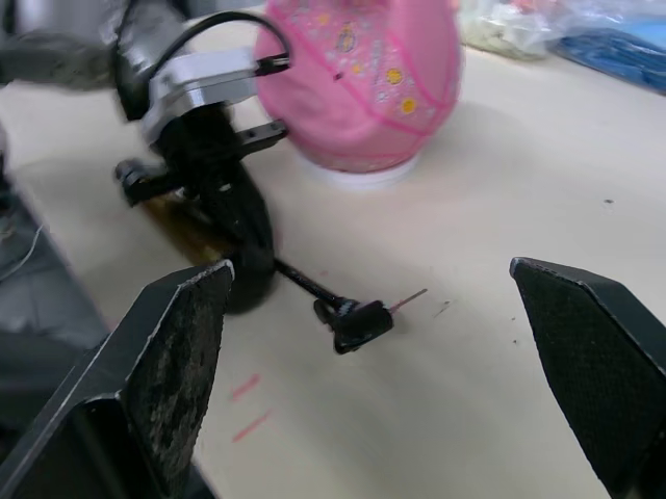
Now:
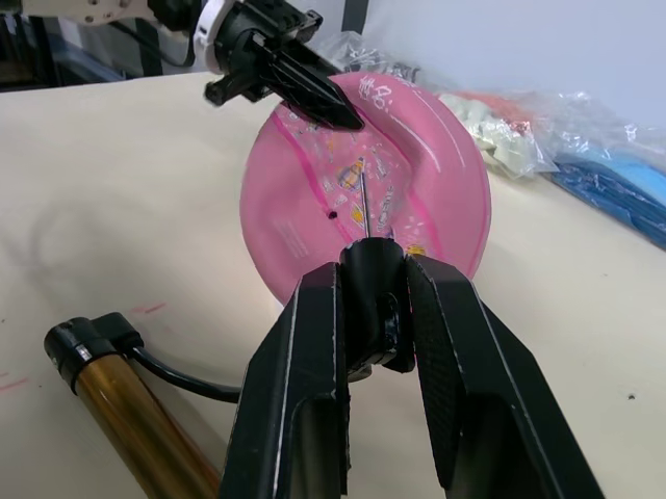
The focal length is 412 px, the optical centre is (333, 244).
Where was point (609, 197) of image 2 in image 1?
[619, 58]
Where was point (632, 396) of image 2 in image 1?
[609, 201]
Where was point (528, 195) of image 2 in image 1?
[536, 70]
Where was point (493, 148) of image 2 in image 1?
[501, 29]
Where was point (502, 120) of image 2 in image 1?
[509, 1]
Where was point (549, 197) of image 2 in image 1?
[559, 69]
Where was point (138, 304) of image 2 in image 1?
hidden
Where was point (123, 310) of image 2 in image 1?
hidden
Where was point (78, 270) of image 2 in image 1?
[149, 153]
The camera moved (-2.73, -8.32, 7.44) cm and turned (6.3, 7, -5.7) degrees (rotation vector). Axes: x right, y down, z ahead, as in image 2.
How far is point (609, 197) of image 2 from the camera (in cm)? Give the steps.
In image 1: (619, 58)
Lens distortion: small
Without the rotation = (619, 58) rotated by (-6.3, -7, 5.7) degrees = (554, 145)
Disparity in x = 554 - 609 = -55 px
Pixels from centre = 554 - 333 = 221 px
Depth = (focal length * move right - pixels from centre * move ahead) / disparity = (412 * (-2.73) - 221 * 7.44) / (-55) = (-1124.76 - 1644.24) / (-55) = -2769 / (-55) = 50.3 cm
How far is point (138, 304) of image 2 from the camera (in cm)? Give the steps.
In image 1: hidden, so can't triangulate
Depth: about 27.8 cm
